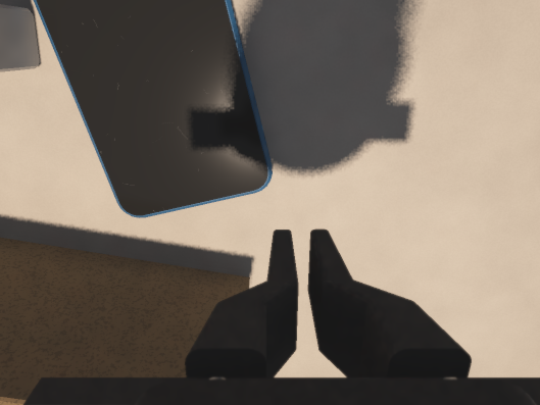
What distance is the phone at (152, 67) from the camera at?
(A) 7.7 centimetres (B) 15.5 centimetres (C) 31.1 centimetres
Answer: (B) 15.5 centimetres
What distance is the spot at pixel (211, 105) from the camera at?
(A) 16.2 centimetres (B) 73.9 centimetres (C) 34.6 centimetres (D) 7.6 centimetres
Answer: (A) 16.2 centimetres
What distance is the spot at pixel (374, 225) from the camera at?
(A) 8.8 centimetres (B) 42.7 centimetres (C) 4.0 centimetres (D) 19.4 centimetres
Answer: (D) 19.4 centimetres
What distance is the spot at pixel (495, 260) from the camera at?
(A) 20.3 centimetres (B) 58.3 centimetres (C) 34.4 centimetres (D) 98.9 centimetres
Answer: (A) 20.3 centimetres
